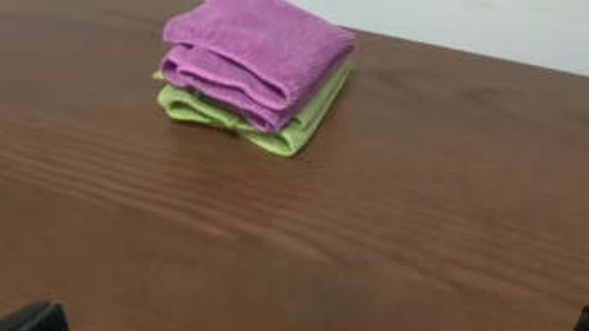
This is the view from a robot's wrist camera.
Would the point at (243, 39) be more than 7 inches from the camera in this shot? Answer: yes
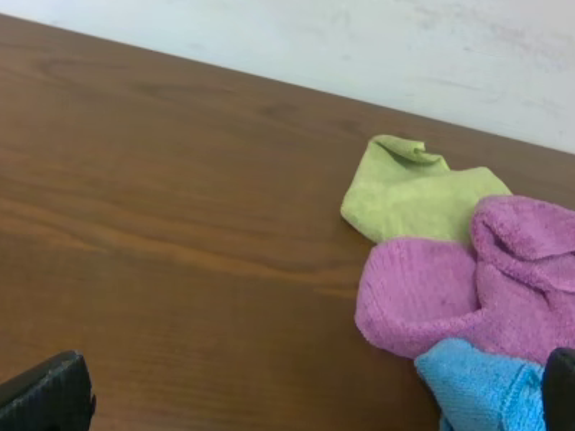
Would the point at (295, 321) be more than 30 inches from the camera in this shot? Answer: no
